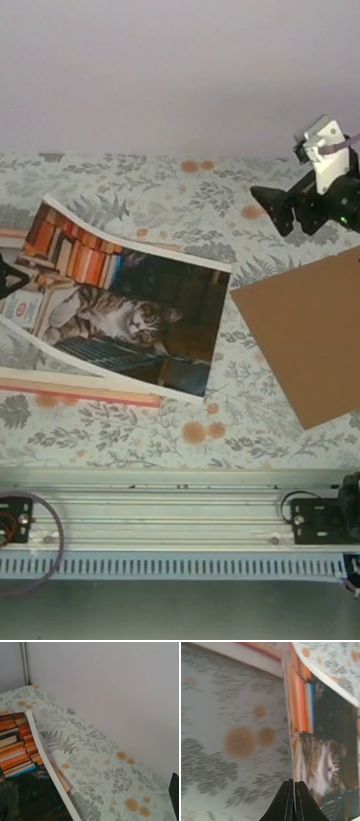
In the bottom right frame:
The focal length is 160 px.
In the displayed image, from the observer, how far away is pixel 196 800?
180 millimetres

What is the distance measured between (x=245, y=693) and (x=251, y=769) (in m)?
0.102

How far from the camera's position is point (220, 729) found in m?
0.202

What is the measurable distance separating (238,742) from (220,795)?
6.6 cm

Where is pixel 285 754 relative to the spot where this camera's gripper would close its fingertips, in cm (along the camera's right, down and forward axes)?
(1.0, 0.2, 16.2)

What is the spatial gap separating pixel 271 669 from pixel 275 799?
231 millimetres

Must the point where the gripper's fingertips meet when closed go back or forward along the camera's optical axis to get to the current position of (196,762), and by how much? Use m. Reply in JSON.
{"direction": "forward", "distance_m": 0.089}

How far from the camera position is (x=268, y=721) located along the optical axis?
24.4 cm

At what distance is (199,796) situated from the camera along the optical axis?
0.596ft

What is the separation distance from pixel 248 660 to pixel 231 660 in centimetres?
2.6

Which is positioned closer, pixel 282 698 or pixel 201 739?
pixel 201 739

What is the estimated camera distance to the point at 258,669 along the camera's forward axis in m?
0.244

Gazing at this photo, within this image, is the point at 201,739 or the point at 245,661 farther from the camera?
the point at 245,661

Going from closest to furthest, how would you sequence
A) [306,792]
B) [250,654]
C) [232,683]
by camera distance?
[306,792], [232,683], [250,654]

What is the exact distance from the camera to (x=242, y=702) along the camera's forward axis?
0.732ft

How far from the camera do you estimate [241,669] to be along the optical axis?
0.227 metres

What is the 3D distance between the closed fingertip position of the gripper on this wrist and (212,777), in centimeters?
12.6

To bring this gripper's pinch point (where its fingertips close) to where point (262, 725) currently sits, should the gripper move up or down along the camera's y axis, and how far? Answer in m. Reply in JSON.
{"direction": "up", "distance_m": 0.043}

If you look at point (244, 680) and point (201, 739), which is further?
point (244, 680)

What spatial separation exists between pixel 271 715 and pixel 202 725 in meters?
0.098

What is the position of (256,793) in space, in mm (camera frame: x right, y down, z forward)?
(-18, 83, 221)

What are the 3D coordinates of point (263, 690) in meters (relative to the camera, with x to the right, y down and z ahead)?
(-0.010, -0.062, 0.245)

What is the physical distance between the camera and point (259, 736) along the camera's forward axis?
0.232 meters

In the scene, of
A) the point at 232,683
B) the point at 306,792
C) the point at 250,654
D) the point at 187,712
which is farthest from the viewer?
the point at 250,654

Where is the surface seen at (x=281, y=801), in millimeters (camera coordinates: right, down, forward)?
(4, 29, 66)

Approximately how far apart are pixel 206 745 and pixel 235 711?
55 millimetres

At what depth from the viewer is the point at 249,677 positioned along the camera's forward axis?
23.3cm
